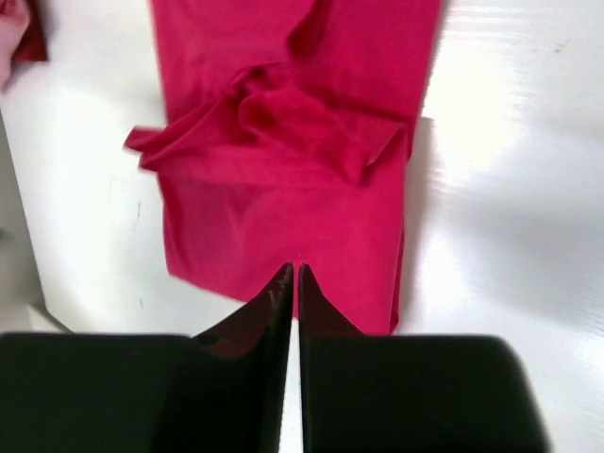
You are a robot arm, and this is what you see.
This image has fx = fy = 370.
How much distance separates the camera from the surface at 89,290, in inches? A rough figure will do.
About 22 in
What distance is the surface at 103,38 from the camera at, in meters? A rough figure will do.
About 0.36 m
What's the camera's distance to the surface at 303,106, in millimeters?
About 237 mm
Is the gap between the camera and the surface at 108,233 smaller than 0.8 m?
Yes
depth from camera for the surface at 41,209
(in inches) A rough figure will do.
About 22 in
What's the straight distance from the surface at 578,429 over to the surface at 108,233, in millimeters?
About 497 mm
